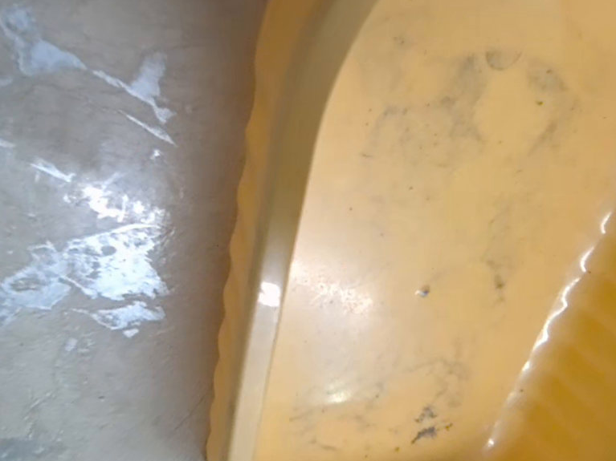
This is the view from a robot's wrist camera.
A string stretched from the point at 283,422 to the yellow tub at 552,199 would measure 0.120 m.
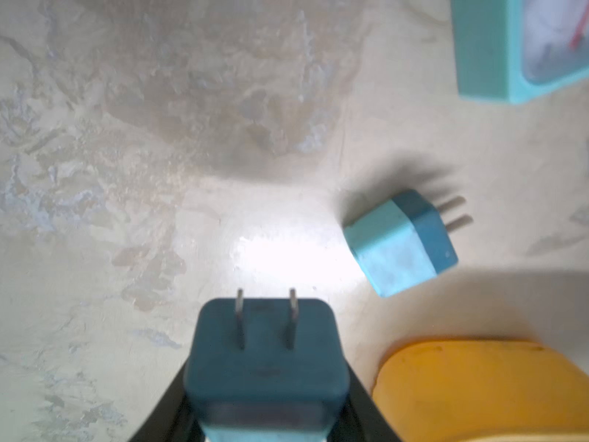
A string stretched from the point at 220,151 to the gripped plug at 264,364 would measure 0.100 m.
